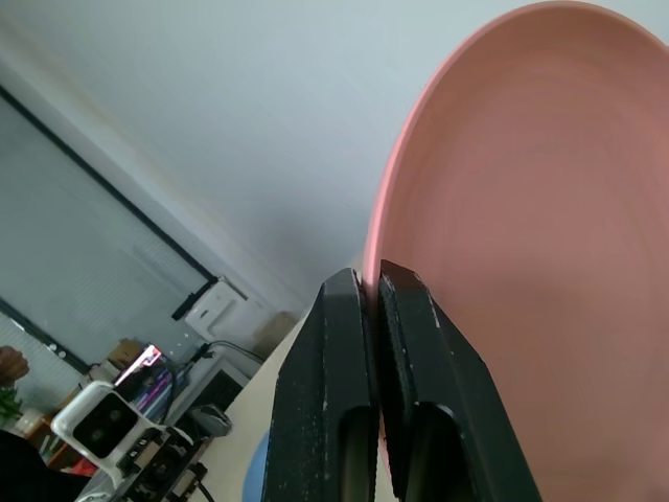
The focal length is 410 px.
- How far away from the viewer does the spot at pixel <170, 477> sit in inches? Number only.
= 12.7
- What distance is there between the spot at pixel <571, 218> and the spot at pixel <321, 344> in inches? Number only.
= 4.8
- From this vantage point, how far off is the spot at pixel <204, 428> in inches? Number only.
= 14.0
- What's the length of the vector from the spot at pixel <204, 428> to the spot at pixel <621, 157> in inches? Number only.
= 13.9
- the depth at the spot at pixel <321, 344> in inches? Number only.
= 2.7
